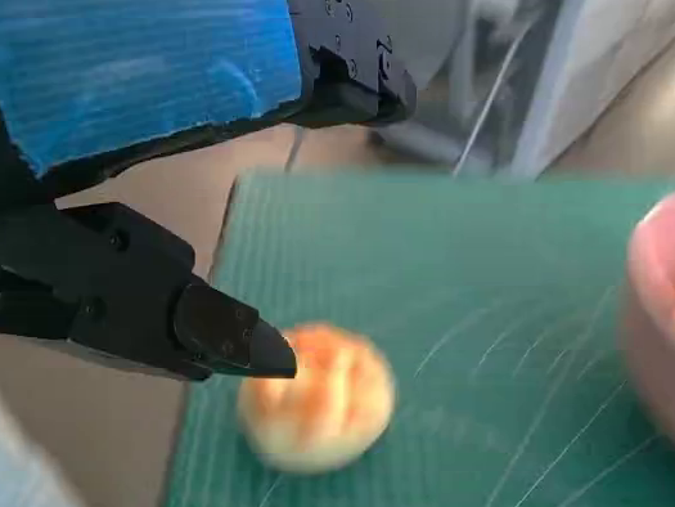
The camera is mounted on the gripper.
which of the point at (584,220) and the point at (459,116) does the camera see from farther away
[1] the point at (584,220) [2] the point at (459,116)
2

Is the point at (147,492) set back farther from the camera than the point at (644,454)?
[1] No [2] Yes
1

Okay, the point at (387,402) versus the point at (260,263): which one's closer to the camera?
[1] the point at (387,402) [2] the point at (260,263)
1

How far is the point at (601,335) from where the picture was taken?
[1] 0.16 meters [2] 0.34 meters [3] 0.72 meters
2

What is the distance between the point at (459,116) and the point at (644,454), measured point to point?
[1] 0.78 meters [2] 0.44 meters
1

